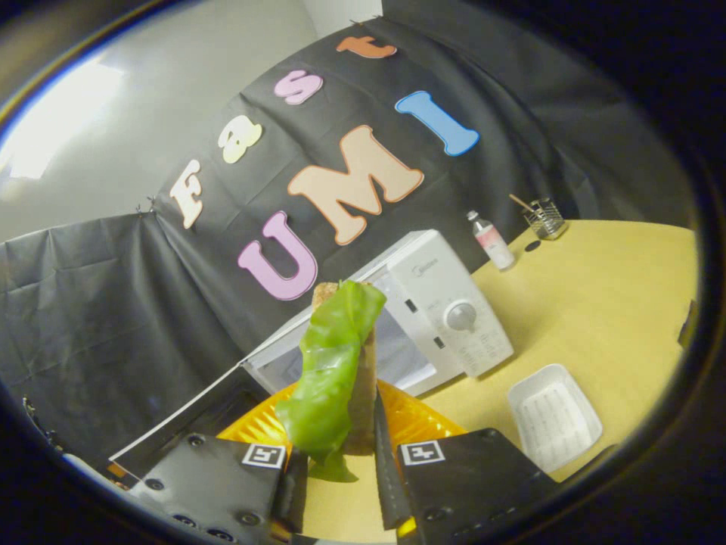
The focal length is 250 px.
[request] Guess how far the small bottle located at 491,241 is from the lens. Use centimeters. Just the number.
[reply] 57.5
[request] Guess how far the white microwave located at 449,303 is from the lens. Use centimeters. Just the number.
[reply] 28.9
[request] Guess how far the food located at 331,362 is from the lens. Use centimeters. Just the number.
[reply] 9.7
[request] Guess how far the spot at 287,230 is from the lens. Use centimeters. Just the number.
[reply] 78.9
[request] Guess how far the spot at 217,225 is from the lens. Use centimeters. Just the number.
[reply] 84.4
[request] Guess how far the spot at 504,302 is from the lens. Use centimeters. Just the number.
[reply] 49.2
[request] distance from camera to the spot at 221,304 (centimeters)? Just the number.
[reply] 92.1
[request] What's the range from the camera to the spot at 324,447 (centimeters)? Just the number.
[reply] 7.0
